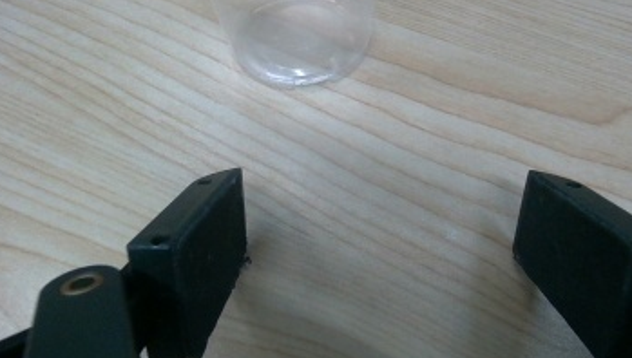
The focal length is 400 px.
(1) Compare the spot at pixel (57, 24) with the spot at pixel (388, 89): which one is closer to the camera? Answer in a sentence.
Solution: The nearer one is the spot at pixel (388, 89).
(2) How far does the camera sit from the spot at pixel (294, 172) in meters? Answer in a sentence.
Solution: It's about 0.117 m away.
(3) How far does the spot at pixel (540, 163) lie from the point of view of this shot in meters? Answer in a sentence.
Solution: That's 0.114 m.
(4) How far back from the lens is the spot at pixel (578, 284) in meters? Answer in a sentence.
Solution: Its depth is about 0.070 m.
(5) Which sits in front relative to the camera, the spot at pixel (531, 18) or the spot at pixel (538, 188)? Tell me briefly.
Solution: Closer: the spot at pixel (538, 188)
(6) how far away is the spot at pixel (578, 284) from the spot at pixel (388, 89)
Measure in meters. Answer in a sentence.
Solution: I get 0.082 m.
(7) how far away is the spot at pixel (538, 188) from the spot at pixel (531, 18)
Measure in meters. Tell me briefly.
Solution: Straight line: 0.093 m.
